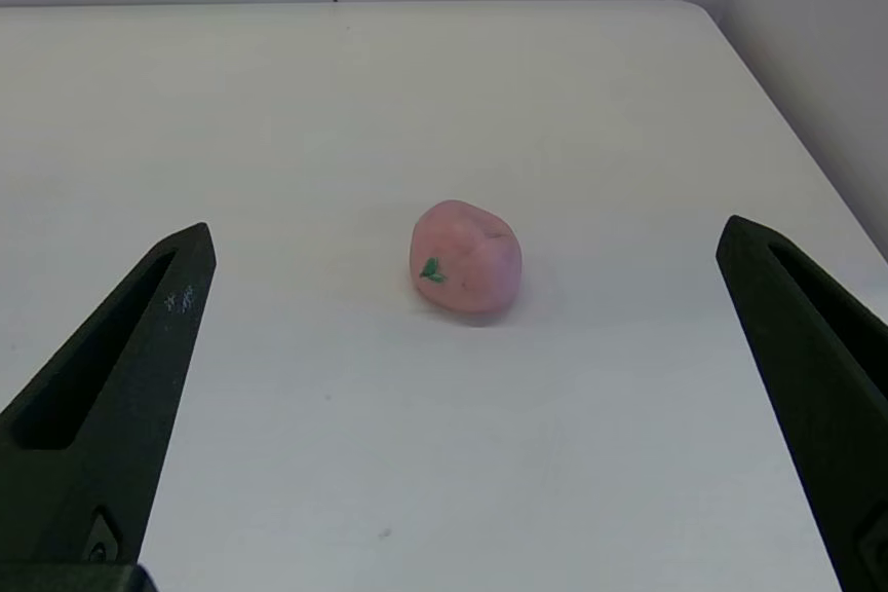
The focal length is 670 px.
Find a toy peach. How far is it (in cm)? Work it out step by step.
Pixel: (466, 257)
Opposite edges: (412, 239), (521, 284)
Size in the image = sqrt((521 - 412)**2 + (284 - 239)**2) = 118 px
True size ~ 5.8 cm
Depth = focal length * true size / size in the image = 670 * 5.8 / 118 = 32.9 cm
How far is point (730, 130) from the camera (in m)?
0.466
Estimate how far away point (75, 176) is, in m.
0.443
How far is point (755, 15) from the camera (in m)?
0.583
